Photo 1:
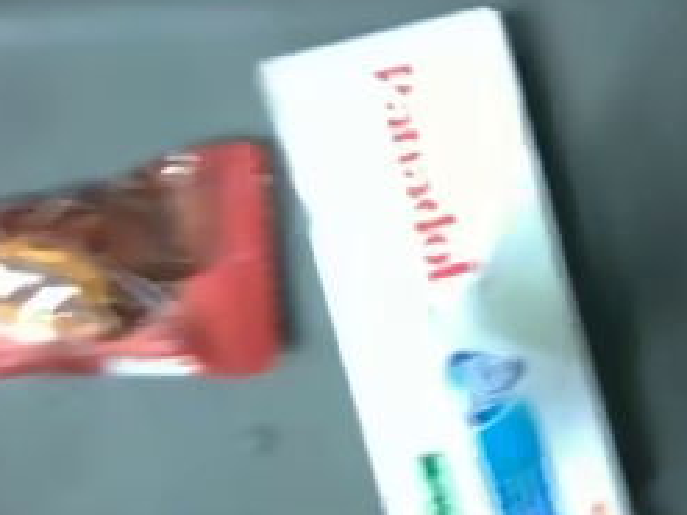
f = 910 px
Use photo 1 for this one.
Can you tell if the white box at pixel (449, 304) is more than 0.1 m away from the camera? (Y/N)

Y

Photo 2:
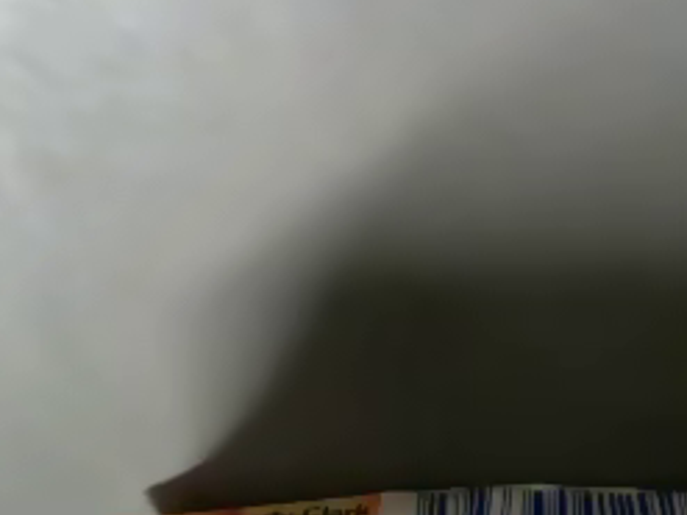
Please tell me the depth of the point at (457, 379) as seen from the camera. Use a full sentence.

In camera coordinates, the point at (457, 379) has a depth of 0.080 m.

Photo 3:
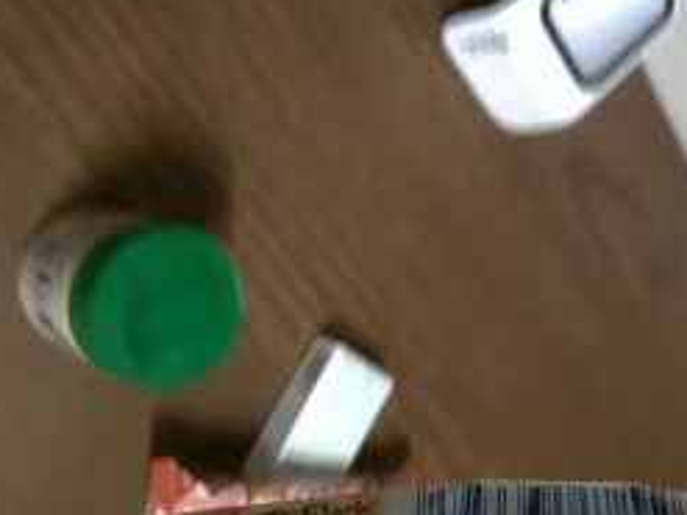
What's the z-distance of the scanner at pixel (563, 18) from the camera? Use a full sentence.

The picture puts the scanner at pixel (563, 18) at a depth of 0.514 m.

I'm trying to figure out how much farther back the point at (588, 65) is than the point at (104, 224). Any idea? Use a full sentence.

The depth of the point at (588, 65) exceeds that of the point at (104, 224) by 0.138 m.

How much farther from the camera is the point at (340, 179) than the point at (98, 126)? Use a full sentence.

The offset in depth of the point at (340, 179) relative to the point at (98, 126) is 0.084 m.

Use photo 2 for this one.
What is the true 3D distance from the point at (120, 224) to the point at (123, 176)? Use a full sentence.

The vector from the point at (120, 224) to the point at (123, 176) has a length of 0.004 m.

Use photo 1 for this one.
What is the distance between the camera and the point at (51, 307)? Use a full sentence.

The camera is separated from the point at (51, 307) by 0.198 m.

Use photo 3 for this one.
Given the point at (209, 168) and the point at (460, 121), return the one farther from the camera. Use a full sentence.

Between the point at (460, 121) and the point at (209, 168), the one that lies farther from the camera is the point at (460, 121).

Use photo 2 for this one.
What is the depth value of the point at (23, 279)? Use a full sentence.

Along the camera's viewing axis, the point at (23, 279) is 0.082 m out.

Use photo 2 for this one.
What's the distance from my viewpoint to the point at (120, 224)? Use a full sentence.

The z-distance from the camera to the point at (120, 224) is 0.078 m.

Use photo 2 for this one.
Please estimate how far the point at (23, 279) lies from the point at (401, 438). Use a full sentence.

In the real scene, the point at (23, 279) and the point at (401, 438) are separated by 0.036 m, point to point.

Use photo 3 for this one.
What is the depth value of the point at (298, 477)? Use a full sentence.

The estimated depth of the point at (298, 477) from the camera is 0.515 m.

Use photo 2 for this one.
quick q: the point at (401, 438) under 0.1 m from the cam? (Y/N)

Y

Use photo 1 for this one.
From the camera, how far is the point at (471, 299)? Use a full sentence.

In camera coordinates, the point at (471, 299) has a depth of 0.195 m.

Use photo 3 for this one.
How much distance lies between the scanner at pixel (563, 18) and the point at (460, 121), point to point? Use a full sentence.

The scanner at pixel (563, 18) and the point at (460, 121) sit about 0.093 m from each other.

